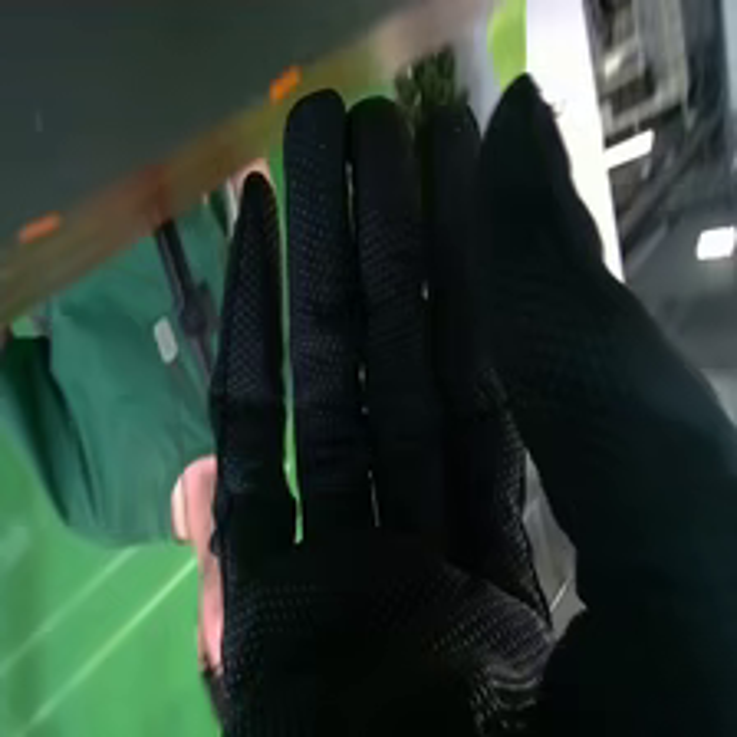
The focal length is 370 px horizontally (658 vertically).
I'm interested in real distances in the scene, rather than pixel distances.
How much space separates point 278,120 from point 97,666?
1244mm

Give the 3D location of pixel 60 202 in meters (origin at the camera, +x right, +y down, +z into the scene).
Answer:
(-0.167, -0.049, 0.197)

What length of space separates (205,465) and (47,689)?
2.604 ft

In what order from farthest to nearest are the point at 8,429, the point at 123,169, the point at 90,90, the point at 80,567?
the point at 80,567
the point at 8,429
the point at 123,169
the point at 90,90

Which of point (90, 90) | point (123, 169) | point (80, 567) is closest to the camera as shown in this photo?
point (90, 90)

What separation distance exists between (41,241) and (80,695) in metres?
1.225

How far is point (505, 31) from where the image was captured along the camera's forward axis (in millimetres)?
2366

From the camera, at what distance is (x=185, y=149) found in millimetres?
238

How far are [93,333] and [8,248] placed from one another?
0.532 meters

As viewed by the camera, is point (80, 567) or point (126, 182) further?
point (80, 567)

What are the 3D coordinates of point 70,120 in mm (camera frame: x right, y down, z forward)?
(-134, -62, 164)

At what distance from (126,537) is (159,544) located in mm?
59

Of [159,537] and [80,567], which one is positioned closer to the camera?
[159,537]

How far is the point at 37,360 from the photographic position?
661 millimetres

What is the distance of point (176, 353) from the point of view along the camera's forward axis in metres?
0.693

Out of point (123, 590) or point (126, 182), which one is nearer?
point (126, 182)

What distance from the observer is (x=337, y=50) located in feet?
0.880

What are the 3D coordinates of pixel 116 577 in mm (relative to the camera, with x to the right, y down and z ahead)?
(-774, 361, 1117)

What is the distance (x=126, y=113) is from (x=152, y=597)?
1231 mm

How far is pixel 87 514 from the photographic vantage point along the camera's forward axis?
67.8 centimetres

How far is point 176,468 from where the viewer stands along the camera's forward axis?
27.51 inches

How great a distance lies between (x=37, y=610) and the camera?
1.029m

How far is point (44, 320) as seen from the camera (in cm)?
64.9
